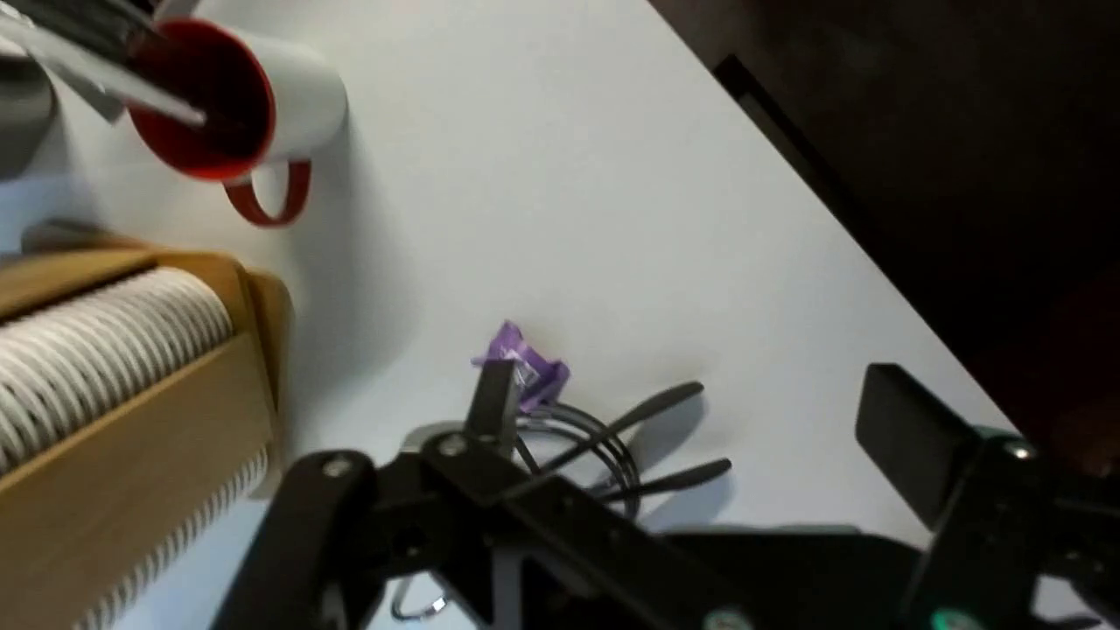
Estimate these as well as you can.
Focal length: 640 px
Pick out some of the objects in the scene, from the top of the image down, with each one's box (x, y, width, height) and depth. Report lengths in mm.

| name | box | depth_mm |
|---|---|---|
| white red mug | [129, 18, 217, 209] | 452 |
| gray cup | [0, 39, 55, 142] | 475 |
| black cable | [529, 402, 111, 85] | 522 |
| metal utensil | [598, 458, 134, 44] | 525 |

